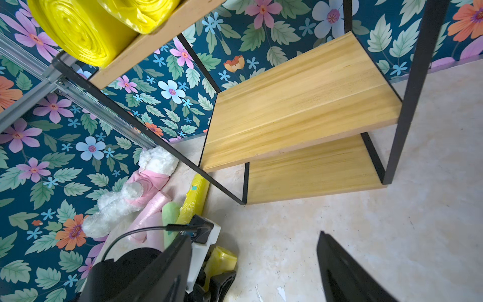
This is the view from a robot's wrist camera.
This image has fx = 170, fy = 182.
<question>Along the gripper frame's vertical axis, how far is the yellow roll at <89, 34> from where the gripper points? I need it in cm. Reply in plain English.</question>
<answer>Move 10.3 cm up.</answer>
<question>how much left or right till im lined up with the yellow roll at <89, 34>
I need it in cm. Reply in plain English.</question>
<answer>Probably 13.1 cm left.</answer>
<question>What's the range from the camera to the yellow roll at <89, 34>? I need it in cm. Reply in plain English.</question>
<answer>I'd say 13.7 cm.</answer>
